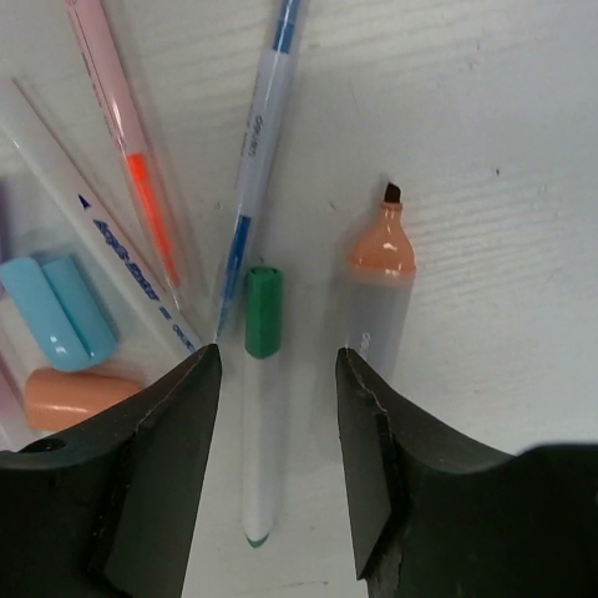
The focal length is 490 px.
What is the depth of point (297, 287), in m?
0.172
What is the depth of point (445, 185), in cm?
15.7
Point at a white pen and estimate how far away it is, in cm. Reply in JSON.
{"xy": [16, 117], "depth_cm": 15.3}
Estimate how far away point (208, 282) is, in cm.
17.3
